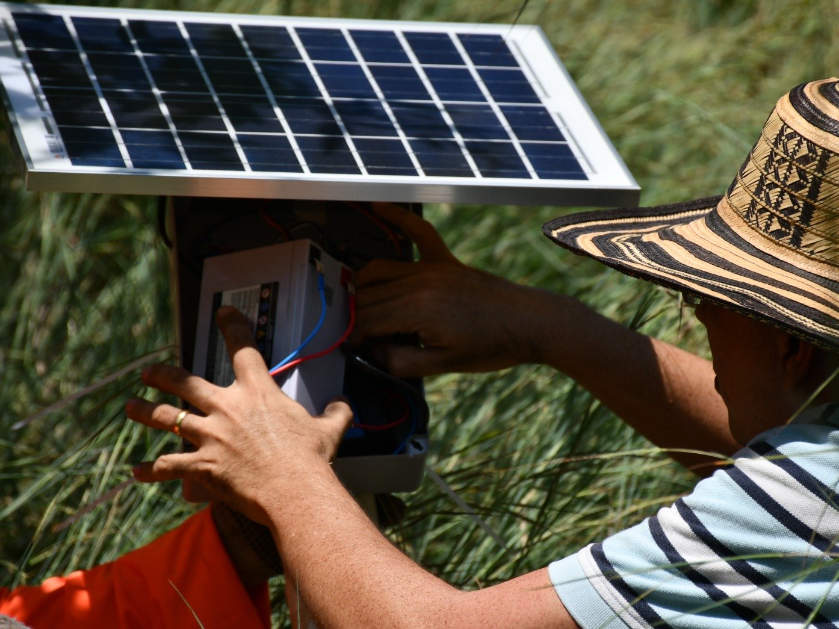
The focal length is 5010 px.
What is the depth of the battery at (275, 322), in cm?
406.6
